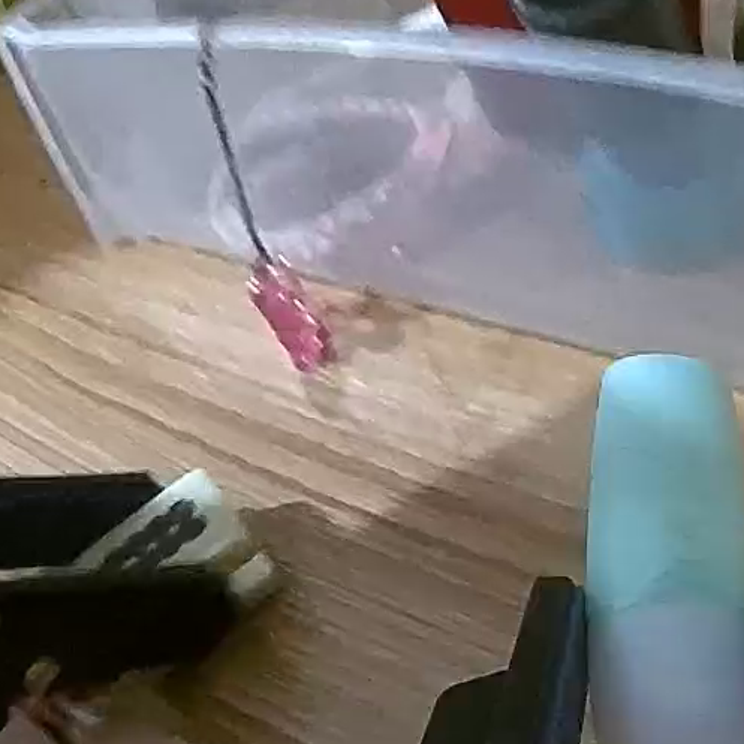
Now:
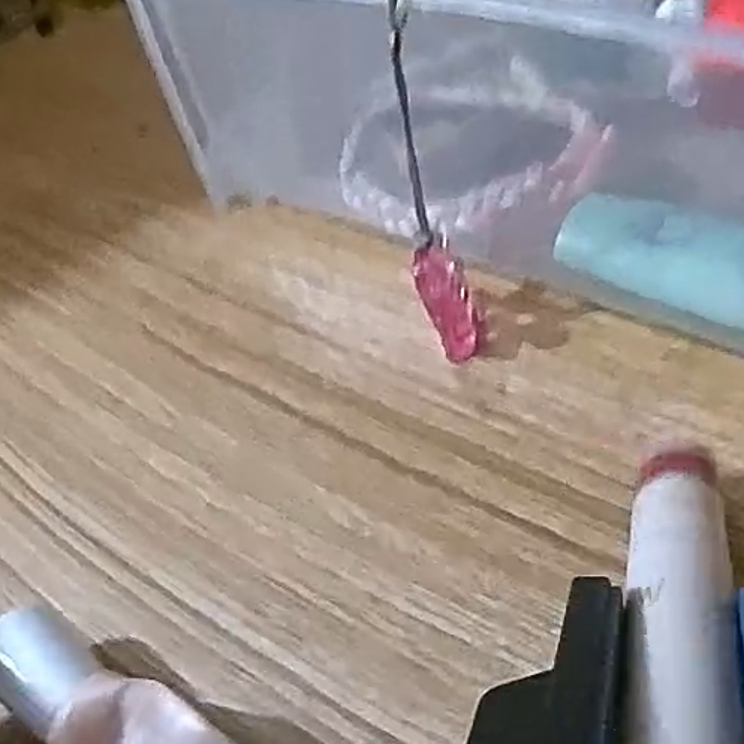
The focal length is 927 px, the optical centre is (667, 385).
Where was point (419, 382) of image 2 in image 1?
[271, 391]
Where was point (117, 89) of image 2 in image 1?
[23, 147]
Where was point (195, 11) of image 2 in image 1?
[59, 69]
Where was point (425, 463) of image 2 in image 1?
[273, 463]
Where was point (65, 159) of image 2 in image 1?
out of view
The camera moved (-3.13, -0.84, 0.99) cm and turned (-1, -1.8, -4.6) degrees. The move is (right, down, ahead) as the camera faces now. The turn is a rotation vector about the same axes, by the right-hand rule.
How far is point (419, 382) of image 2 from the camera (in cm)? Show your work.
In image 1: (271, 391)
Lens distortion: too large to triangulate
Depth ≈ 18.9 cm
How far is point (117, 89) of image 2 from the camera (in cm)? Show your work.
In image 1: (23, 147)
Lens distortion: too large to triangulate
Depth ≈ 28.6 cm
